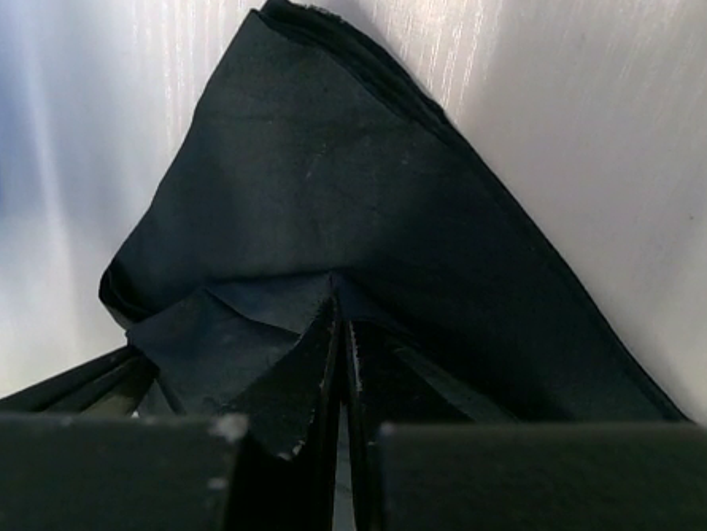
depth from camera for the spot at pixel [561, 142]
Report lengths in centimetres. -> I'd say 10.6cm.
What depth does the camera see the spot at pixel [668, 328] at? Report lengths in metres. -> The camera is 0.111m from the spot at pixel [668, 328].
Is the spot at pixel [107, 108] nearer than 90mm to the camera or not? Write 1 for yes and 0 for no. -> 0
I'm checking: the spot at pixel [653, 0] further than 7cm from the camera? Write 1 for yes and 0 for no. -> 1
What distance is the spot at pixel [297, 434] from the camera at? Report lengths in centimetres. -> I'd estimate 7.4cm.
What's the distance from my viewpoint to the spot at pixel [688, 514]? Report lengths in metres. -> Close to 0.031m.
